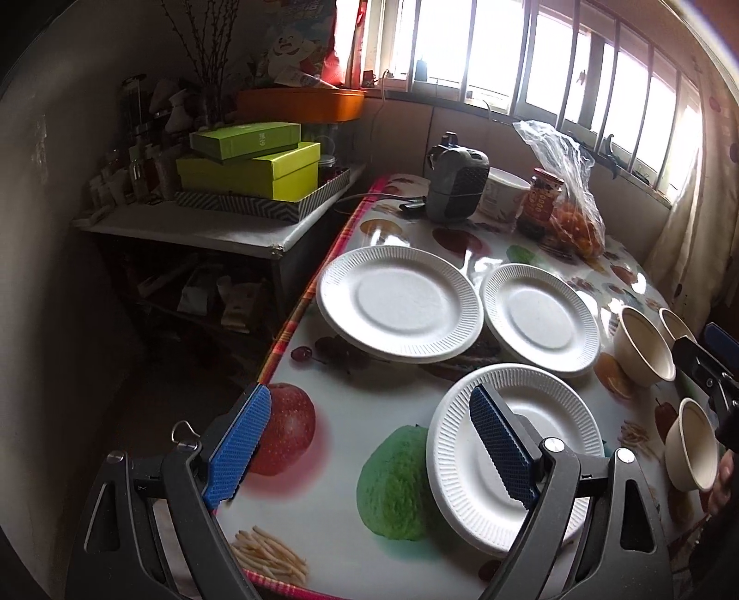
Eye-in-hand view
- Is the surface at (218, 366) further back in the scene than the surface at (321, 421)? Return a boolean.
- true
- Is the surface at (138, 396) further back in the scene than the surface at (518, 483)? Return a boolean.
- true
- Is the surface at (574, 170) further back in the scene than the surface at (500, 334)? Return a boolean.
- true
